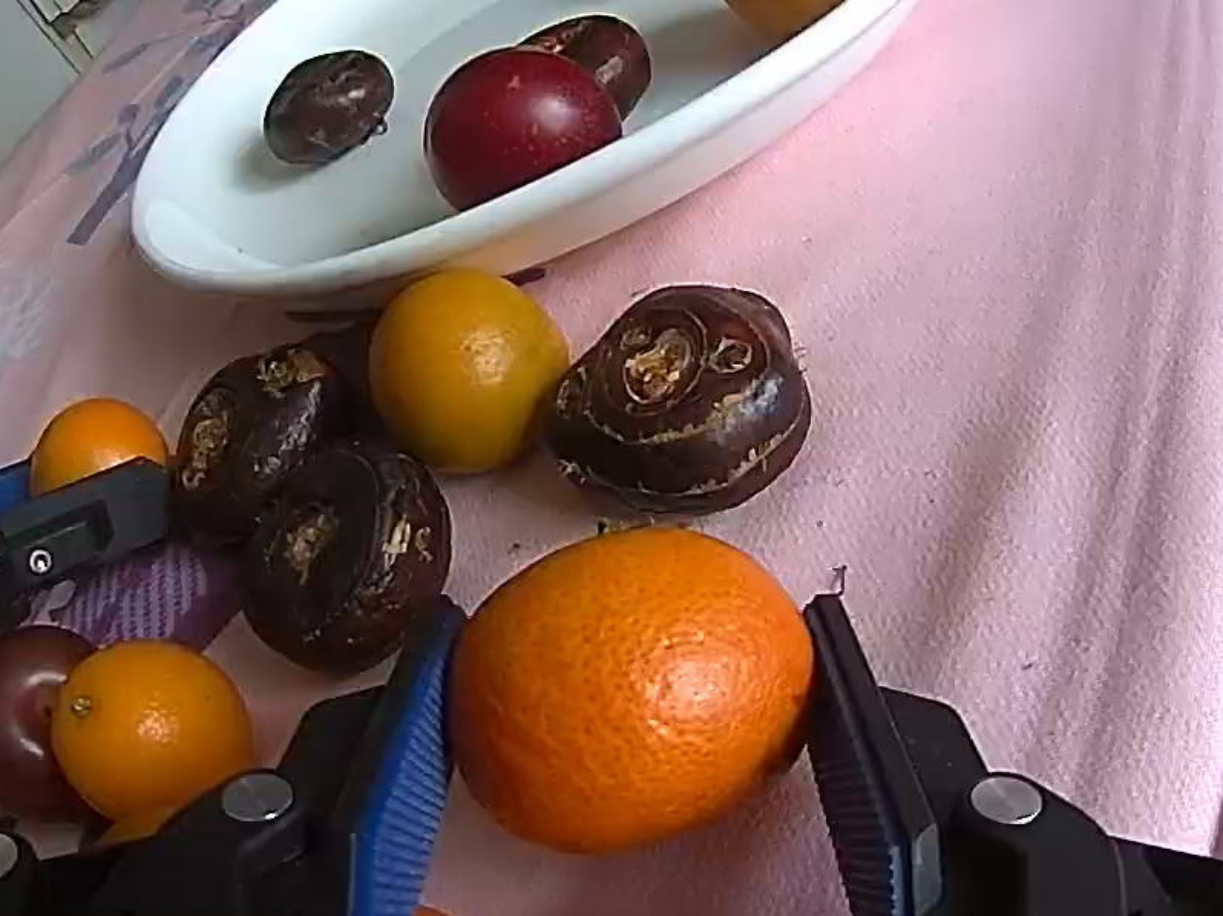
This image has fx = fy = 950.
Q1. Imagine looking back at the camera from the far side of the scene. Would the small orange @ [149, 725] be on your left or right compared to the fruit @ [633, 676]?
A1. Right.

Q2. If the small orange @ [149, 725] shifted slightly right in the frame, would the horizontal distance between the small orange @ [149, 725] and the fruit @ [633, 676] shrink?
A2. Yes.

